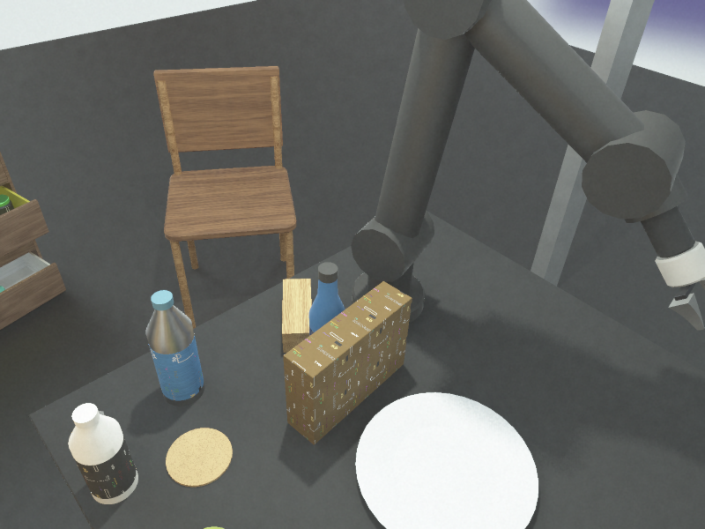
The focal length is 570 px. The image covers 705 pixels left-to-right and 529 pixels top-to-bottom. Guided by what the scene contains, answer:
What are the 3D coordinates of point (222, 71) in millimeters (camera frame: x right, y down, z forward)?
(-445, -659, 1966)

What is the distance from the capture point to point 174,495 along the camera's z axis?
0.822 m

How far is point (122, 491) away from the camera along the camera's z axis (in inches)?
31.61

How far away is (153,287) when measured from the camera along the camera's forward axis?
235.6 cm

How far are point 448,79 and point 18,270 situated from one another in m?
2.226

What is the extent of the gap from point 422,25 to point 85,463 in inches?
28.11

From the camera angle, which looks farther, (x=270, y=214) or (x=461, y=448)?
(x=270, y=214)

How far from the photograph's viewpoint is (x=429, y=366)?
3.359 feet

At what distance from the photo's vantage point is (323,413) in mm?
867

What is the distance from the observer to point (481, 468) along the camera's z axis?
2.841 ft

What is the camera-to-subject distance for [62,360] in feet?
6.713

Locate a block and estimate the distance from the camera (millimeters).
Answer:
(295, 312), 1049 millimeters

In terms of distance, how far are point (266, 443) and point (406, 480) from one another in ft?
0.729

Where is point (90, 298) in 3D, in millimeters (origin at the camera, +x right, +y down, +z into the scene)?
(-1048, 136, 2296)

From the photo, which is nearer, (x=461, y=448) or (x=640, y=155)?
(x=640, y=155)

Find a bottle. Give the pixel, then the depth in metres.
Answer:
[174,352], 0.862 metres

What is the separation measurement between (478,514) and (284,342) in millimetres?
423

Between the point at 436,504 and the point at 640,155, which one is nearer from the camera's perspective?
the point at 640,155

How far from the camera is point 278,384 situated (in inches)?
38.63

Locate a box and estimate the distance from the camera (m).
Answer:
(345,361), 0.844 m
